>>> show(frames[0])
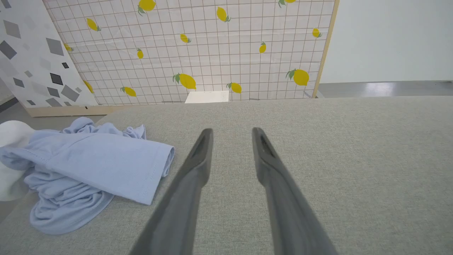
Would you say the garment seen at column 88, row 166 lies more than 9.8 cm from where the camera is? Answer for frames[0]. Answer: yes
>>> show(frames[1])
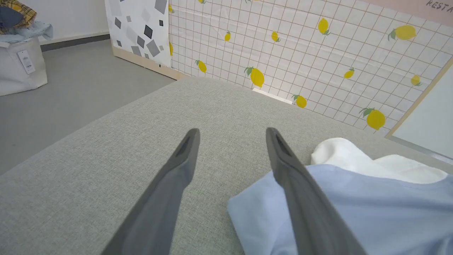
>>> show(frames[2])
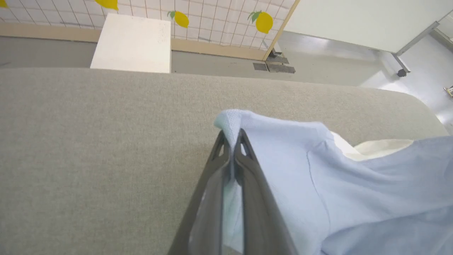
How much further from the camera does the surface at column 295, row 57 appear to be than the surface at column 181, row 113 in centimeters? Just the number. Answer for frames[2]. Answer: 81.6
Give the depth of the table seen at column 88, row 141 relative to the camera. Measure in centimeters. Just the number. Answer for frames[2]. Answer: 19.4
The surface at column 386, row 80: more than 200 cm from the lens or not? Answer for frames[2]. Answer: no
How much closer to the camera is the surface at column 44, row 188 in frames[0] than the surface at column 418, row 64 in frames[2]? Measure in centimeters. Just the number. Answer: 128.5
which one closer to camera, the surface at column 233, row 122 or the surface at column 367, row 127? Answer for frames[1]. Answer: surface at column 233, row 122
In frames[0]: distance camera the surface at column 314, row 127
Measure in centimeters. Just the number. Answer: 32.2
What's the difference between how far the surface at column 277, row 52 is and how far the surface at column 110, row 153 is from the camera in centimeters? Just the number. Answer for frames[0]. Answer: 60.6
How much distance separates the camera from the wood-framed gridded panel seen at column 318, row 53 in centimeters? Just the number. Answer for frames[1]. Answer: 76.4
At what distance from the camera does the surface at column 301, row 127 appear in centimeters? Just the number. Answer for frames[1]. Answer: 32.8
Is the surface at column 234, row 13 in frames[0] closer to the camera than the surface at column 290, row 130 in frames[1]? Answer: no
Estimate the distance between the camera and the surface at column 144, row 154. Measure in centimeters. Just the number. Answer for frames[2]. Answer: 20.2
